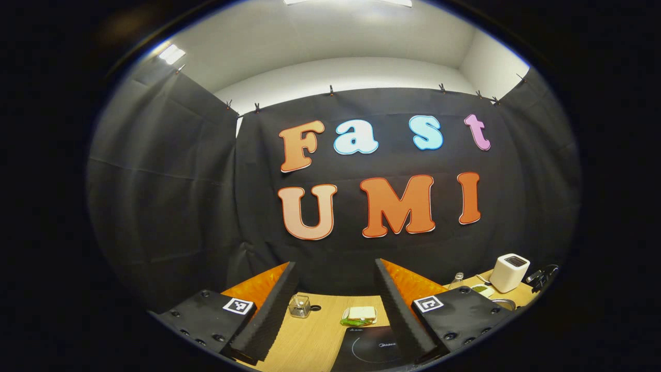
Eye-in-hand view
For pixel column 261, row 152 and pixel column 243, row 225, whose distance to the camera is larger?
Answer: pixel column 261, row 152
How far would I have to move to get from pixel column 327, row 143 to pixel column 336, row 282 in a straight line, in centimeters?
Answer: 86.8 centimetres
In this picture, how far from the camera is pixel column 343, row 161, in centimeters?
Answer: 82.7 centimetres
closer to camera: pixel column 327, row 143 or pixel column 448, row 218?
Answer: pixel column 448, row 218
Checking: how far is pixel column 368, row 276 from my camera right now, in centimeters?
Answer: 73.2 centimetres
Compute the depth of pixel column 336, row 282 in camera coordinates. In centimeters, please.
Answer: 76.6 centimetres
how far pixel column 368, row 276 from pixel column 448, row 218
In centimeters, please.
Answer: 52.7 centimetres
Estimate the distance that separates pixel column 343, row 161 and pixel column 261, row 152. In centimeters, please.
Answer: 54.2 centimetres
